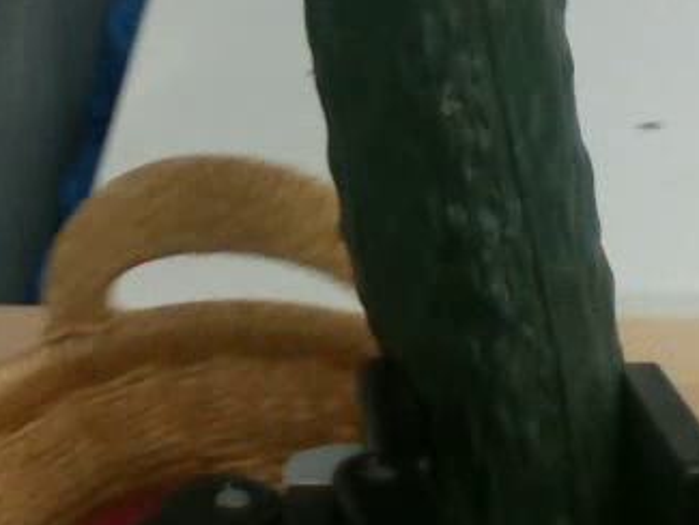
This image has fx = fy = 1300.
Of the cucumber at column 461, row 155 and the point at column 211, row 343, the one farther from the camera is the point at column 211, row 343.
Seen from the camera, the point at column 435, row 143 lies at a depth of 149 mm.
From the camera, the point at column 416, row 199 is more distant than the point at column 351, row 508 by 26 mm.
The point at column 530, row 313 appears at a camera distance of 156 mm.
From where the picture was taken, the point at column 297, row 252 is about 310 mm away.
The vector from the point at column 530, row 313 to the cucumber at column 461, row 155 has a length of 21 mm.
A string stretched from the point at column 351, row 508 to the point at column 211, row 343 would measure 227 mm.
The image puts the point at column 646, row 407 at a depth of 158 mm.
